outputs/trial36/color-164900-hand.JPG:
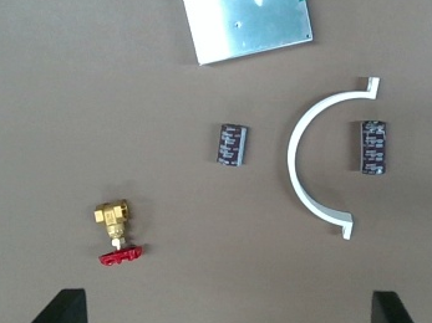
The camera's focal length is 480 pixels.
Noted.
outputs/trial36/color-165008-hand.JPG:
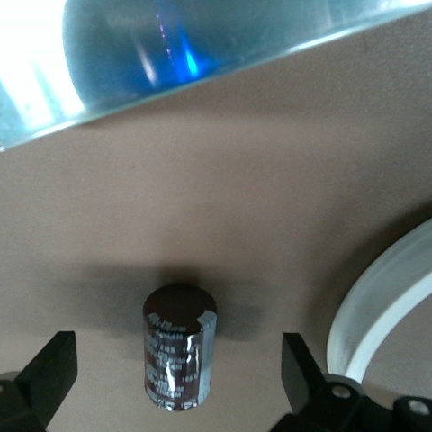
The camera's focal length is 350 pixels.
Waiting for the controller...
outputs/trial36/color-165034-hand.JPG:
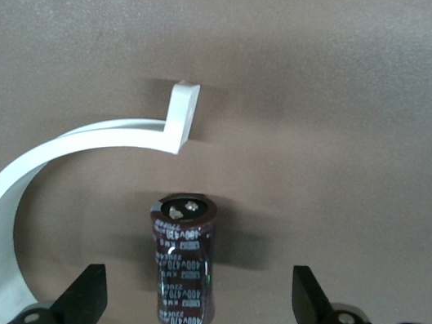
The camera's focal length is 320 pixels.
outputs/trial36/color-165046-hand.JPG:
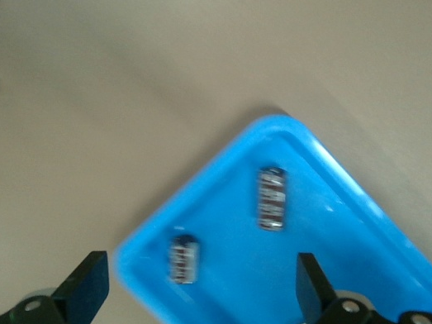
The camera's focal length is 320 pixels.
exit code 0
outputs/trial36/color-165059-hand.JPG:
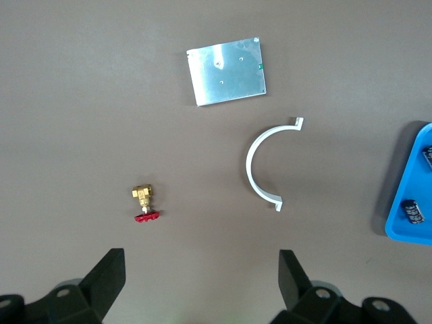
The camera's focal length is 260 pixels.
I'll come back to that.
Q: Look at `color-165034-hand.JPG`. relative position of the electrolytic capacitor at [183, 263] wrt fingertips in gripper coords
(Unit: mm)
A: left: 5 mm, up: 21 mm, back: 26 mm
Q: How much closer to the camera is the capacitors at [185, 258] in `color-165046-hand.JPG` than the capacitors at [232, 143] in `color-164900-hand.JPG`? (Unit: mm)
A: 224 mm
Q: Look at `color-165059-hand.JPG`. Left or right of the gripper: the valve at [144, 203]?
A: left
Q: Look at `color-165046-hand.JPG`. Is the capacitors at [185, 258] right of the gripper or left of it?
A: left
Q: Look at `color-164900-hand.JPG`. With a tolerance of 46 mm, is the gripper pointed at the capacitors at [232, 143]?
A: yes
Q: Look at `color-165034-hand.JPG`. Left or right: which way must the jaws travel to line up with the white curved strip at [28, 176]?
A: left
